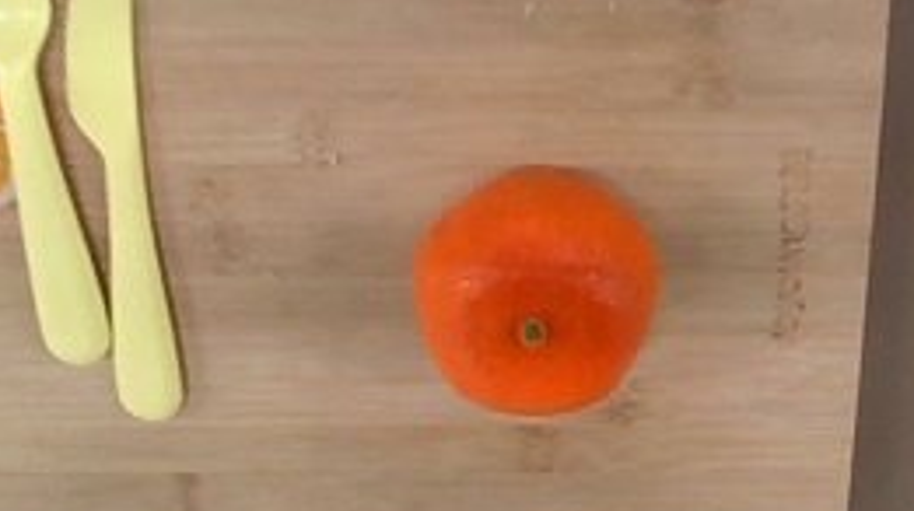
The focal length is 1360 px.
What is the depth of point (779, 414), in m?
0.469
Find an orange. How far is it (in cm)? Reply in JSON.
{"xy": [534, 292], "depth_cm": 39.2}
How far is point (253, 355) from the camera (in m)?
0.460
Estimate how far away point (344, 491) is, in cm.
47.8
